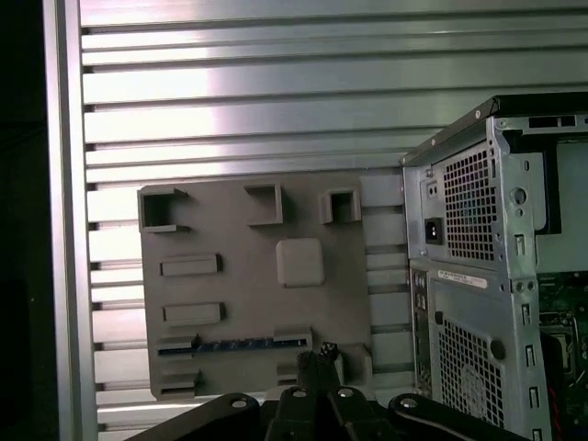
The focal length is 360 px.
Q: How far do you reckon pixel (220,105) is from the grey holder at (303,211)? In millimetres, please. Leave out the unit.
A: 137
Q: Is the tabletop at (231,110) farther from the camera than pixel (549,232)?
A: yep
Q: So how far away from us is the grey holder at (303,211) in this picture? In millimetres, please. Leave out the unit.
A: 359
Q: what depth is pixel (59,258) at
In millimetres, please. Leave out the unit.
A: 358
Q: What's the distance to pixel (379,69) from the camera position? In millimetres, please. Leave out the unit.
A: 371
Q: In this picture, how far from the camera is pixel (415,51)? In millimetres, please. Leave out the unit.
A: 373
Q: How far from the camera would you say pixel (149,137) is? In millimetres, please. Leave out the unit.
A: 364
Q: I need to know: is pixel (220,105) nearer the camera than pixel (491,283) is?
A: nope
